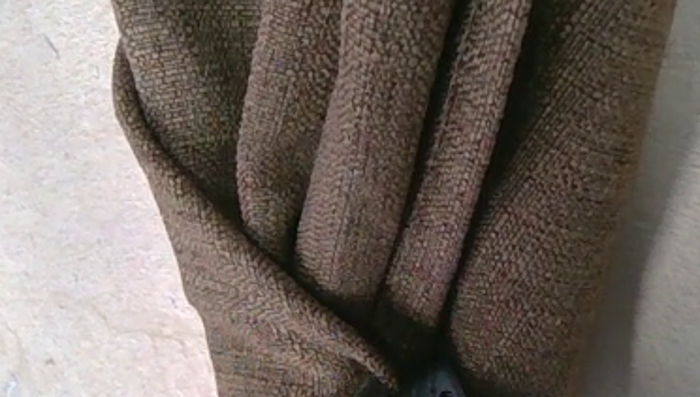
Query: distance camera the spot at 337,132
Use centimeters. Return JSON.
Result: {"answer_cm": 11.9}
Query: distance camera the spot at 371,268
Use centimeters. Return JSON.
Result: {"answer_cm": 12.7}
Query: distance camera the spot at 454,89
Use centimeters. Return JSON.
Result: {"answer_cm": 11.3}
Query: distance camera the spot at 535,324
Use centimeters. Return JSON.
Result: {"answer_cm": 12.3}
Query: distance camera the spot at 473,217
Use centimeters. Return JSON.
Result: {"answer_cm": 12.1}
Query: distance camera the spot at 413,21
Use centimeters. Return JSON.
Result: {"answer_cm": 10.8}
